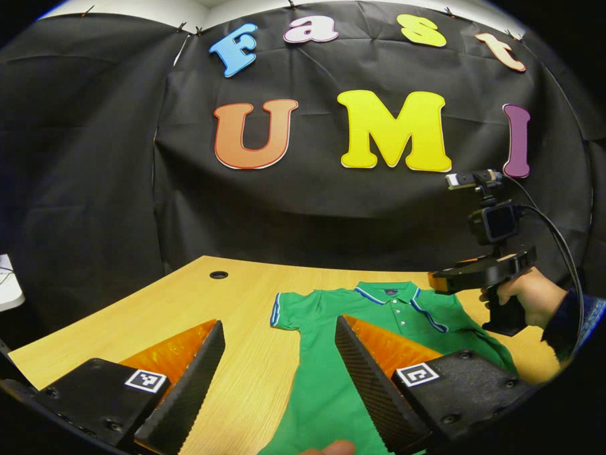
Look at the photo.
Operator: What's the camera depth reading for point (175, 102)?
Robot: 67.8 cm
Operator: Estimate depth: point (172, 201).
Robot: 73.3 cm
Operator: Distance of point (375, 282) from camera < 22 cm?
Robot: no
